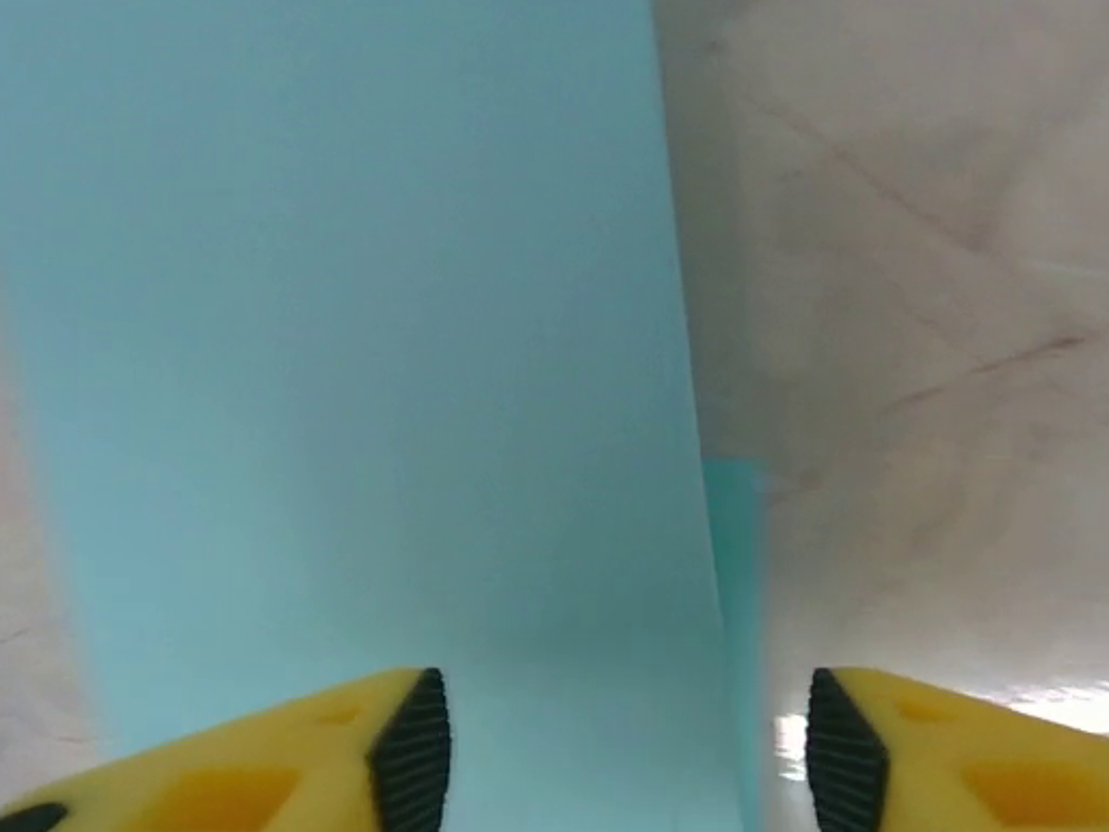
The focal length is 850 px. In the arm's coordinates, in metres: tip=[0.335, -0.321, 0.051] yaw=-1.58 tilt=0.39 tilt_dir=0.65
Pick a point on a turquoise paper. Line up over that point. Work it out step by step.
Turquoise paper: pixel (308, 139)
Where the gripper would land: (679, 598)
Offset right in the image: about -0.057 m
Offset up in the image: about 0.067 m
Image right, in the arm's axes = (cos(yaw), sin(yaw)) = (cos(-1.58), sin(-1.58)) = (-0.009, -1.000)
Image up, in the arm's axes = (-sin(yaw), cos(yaw)) = (1.000, -0.009)
Move = offset right * image right + offset up * image up = -0.057 * (-0.009, -1.000) + 0.067 * (1.000, -0.009) = (0.068, 0.056) m
New position = tip + move = (0.335, -0.321) + (0.068, 0.056) = (0.403, -0.265) m
Distance to move = sqrt(0.068^2 + 0.056^2) = 0.088 m
Lined up already (within 0.02 m)? 0.088 >= 0.02, so no
